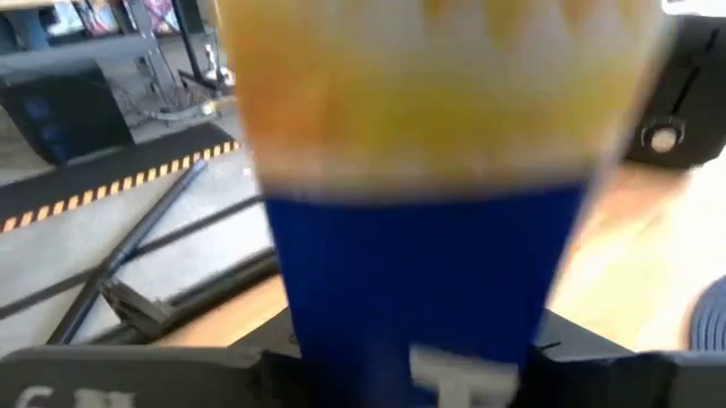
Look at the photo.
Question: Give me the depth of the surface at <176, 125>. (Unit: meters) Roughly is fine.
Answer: 2.52 m

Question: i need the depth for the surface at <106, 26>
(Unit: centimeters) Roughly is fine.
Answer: 250 cm

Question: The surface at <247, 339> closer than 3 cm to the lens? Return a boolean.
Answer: false

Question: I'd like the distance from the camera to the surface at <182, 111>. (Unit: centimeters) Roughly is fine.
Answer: 261 cm

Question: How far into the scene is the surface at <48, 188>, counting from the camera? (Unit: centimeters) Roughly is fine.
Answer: 195 cm

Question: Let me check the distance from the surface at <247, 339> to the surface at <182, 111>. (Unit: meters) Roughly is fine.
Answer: 2.95 m

